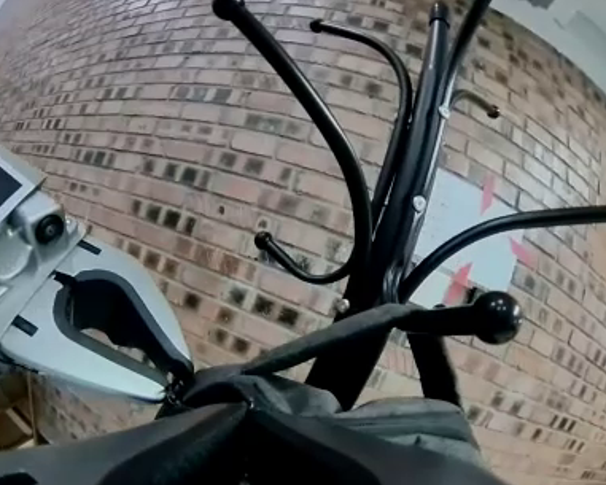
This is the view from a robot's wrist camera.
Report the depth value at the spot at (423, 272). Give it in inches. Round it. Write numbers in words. eight inches
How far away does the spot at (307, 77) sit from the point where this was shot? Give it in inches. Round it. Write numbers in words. twenty-three inches
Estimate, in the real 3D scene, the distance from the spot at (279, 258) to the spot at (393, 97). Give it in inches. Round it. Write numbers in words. twenty-one inches
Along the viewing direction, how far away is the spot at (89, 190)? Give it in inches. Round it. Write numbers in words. twenty-three inches
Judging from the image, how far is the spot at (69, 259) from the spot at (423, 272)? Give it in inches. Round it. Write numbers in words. ten inches
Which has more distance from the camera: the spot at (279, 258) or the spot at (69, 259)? the spot at (279, 258)
